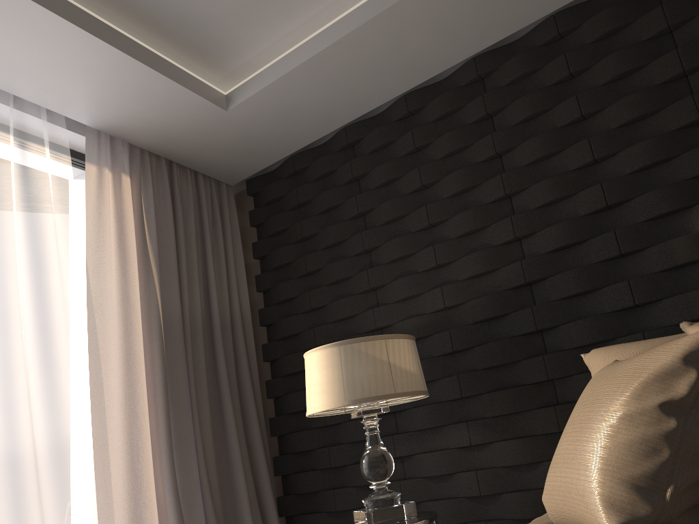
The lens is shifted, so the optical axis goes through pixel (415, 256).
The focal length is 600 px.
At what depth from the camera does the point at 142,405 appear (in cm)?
259

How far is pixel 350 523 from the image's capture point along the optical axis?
112 inches

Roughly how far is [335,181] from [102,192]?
1.12 m

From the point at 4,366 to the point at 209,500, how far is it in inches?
41.1

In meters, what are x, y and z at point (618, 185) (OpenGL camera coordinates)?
(0.78, 0.27, -2.32)

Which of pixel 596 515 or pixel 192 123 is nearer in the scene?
pixel 596 515

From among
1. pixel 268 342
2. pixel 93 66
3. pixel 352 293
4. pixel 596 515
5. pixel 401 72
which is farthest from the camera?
pixel 268 342

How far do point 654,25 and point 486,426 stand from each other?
1.73 meters

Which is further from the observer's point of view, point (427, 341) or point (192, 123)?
point (192, 123)

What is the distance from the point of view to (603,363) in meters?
1.74

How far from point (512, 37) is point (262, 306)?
200 cm

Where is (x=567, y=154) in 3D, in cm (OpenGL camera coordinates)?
(63, 42, -247)

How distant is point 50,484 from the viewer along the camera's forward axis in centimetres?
227

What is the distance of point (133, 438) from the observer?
2.55 meters

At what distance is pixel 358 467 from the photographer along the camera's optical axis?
2.82 m

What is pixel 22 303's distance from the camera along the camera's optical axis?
2.38m

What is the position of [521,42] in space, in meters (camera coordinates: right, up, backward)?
(0.48, 0.96, -2.69)

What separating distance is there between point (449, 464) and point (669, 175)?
1.48 meters

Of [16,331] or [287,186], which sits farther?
[287,186]

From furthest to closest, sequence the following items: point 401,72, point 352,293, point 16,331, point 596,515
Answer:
point 352,293, point 401,72, point 16,331, point 596,515

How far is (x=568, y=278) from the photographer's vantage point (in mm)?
2371

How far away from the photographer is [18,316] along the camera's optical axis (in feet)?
7.49

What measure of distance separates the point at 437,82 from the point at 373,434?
168 centimetres
